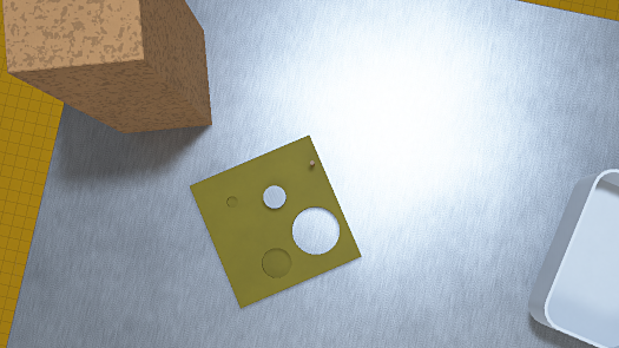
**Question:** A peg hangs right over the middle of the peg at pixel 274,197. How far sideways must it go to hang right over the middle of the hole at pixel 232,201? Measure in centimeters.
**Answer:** 4.4

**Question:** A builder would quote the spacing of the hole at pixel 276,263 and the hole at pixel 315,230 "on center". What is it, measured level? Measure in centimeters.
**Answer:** 5.1

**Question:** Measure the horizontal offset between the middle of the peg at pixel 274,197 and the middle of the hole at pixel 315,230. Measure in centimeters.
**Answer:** 5.3

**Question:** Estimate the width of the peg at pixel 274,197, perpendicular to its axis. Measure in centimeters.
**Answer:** 2.3

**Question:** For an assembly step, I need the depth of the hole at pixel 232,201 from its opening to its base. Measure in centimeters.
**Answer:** 0.4

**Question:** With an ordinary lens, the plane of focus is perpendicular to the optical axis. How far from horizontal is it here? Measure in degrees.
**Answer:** 7

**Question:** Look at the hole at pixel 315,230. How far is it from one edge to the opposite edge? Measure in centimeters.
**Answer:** 4.9

